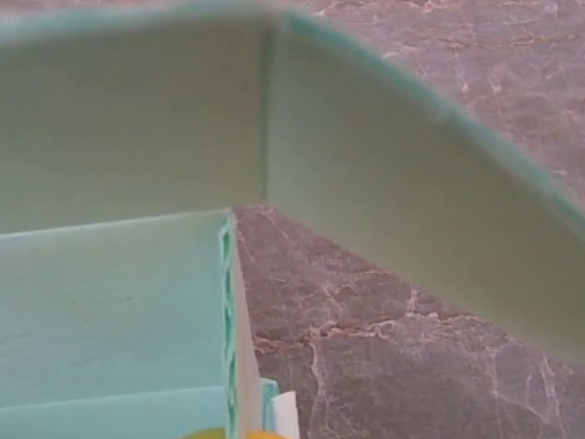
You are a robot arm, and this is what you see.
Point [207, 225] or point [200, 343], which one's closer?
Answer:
point [207, 225]
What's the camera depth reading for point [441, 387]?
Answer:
19.6 cm
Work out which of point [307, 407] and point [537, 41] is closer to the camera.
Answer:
point [307, 407]
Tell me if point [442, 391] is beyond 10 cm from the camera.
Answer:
yes
